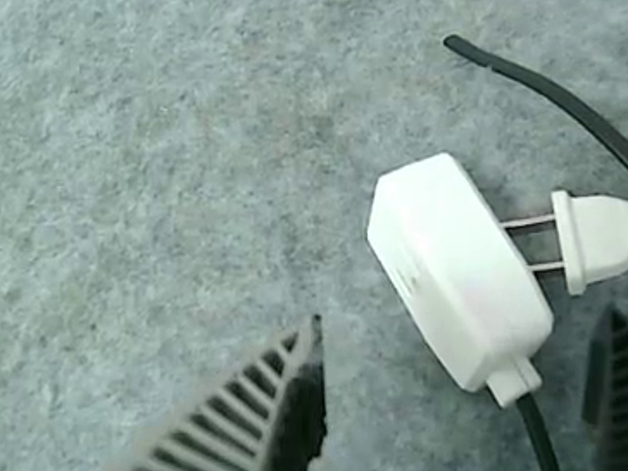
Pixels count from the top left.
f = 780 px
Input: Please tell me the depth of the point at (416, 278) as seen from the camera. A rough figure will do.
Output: 7 in
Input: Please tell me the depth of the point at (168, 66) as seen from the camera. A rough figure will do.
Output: 11 in
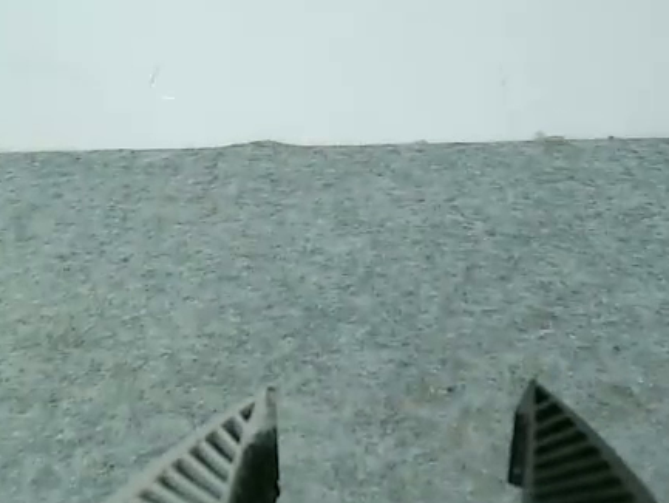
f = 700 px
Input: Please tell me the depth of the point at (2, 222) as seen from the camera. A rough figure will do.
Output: 16 in
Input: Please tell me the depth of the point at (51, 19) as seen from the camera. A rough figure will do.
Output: 17 in
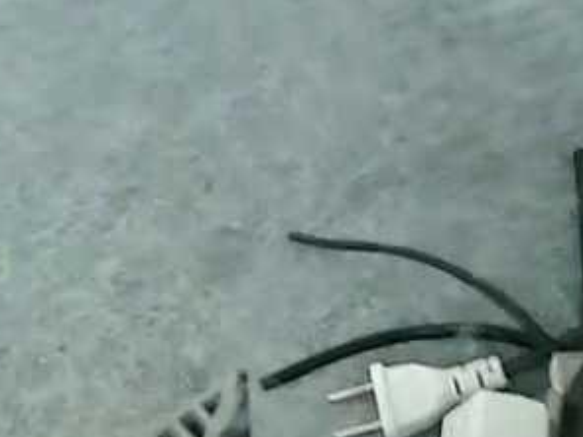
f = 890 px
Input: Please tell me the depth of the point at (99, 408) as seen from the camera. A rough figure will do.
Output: 11 in
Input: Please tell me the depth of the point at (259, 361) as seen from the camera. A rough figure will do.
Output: 10 in
